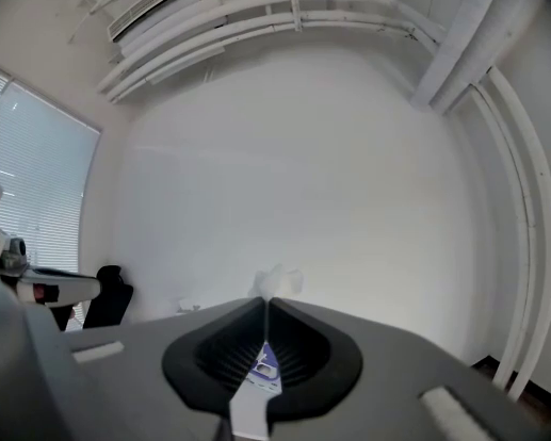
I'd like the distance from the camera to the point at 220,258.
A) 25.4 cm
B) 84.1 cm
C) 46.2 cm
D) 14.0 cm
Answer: B)
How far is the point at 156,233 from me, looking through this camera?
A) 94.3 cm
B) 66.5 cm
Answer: A)
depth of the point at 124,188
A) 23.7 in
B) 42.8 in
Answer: B)
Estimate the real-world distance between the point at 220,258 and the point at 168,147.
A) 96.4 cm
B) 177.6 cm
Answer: A)
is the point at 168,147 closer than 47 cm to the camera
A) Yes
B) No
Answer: B)
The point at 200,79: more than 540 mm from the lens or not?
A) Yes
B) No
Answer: A)
